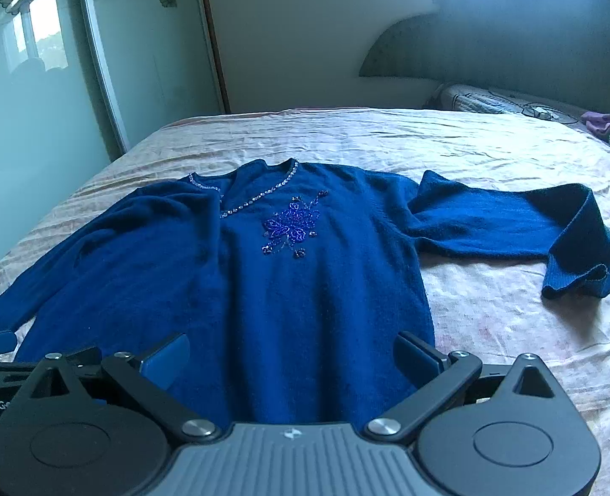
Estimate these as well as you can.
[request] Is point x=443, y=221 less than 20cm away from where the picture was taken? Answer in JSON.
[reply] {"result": false}
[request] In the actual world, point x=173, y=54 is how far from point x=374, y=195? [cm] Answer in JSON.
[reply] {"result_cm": 128.3}
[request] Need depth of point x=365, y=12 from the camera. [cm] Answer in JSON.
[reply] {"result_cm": 115.2}
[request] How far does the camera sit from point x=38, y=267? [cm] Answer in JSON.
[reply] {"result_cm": 31.7}
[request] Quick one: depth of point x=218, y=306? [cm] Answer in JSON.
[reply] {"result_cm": 24.1}
